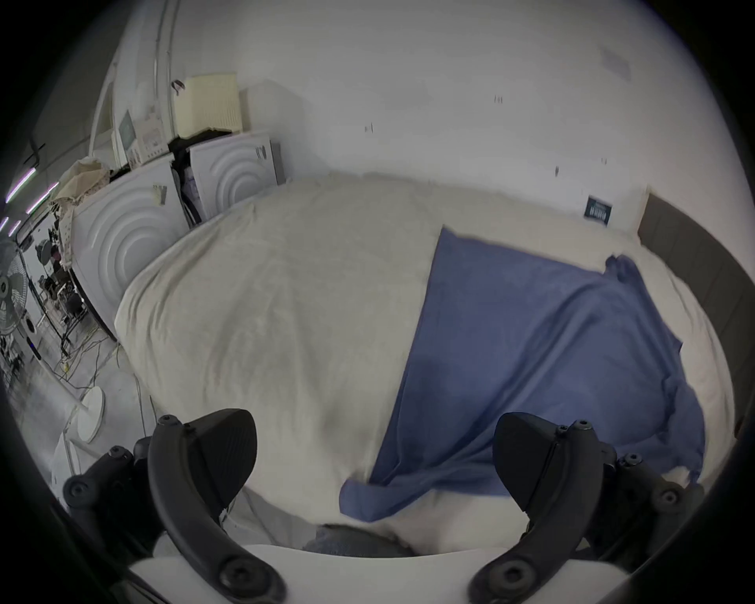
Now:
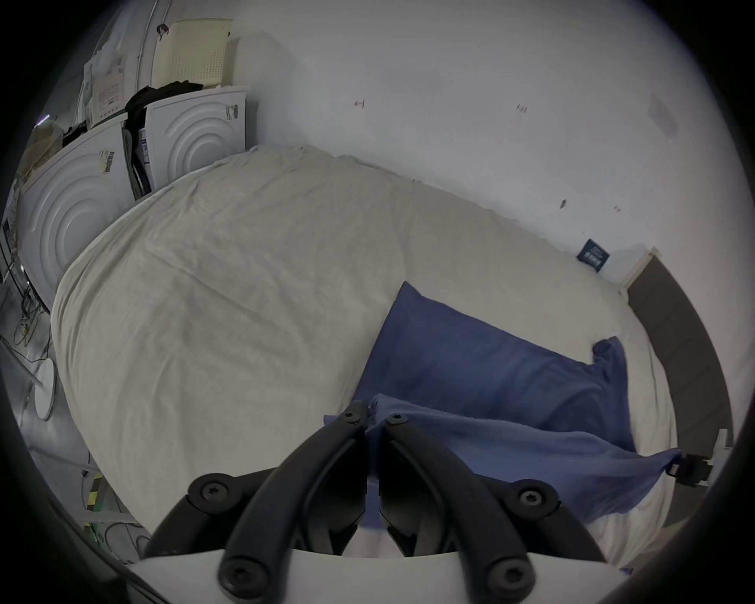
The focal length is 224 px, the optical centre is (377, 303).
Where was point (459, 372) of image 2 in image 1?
[497, 269]
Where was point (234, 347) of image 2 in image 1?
[335, 272]
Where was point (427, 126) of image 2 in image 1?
[428, 136]
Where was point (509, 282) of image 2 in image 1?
[520, 229]
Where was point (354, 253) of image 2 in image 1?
[403, 221]
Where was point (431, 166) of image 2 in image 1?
[440, 169]
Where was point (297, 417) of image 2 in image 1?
[393, 297]
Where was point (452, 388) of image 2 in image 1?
[494, 276]
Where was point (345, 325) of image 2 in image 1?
[411, 253]
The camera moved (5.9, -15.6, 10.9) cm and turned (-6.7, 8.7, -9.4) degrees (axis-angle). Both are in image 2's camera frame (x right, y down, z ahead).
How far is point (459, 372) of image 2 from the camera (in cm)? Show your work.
Match in image 1: (497, 269)
Lens distortion: too large to triangulate
Depth by eye ≈ 25.8 cm
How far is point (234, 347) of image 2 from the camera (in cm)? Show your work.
Match in image 1: (335, 272)
Lens distortion: too large to triangulate
Depth by eye ≈ 22.4 cm
